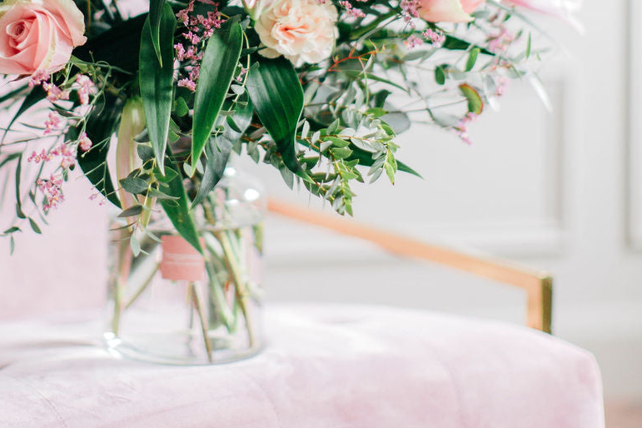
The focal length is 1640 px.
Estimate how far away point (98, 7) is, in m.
1.39
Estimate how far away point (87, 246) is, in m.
1.78
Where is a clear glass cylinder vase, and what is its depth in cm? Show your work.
Position in the image: (190, 282)
Edges: (136, 359), (256, 190)
Size in pixels = √((256 - 136)² + (359 - 190)²) = 207 px
Physical size ≈ 18.2 cm
Depth = focal length × physical size / size in pixels = 1640 × 18.2 / 207 = 144.2 cm
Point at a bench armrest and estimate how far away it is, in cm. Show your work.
Position in the image: (435, 255)
Edges: (269, 199), (550, 299)
Size in pixels = √((550 - 269)² + (299 - 199)²) = 298 px
Physical size ≈ 28.2 cm
Depth = focal length × physical size / size in pixels = 1640 × 28.2 / 298 = 155.2 cm
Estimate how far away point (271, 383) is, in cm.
136.1
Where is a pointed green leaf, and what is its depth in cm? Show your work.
Position in the image: (157, 81)
Edges: (157, 169), (164, 2)
Size in pixels = √((164 - 157)² + (169 - 2)²) = 167 px
Physical size ≈ 12.6 cm
Depth = focal length × physical size / size in pixels = 1640 × 12.6 / 167 = 123.7 cm
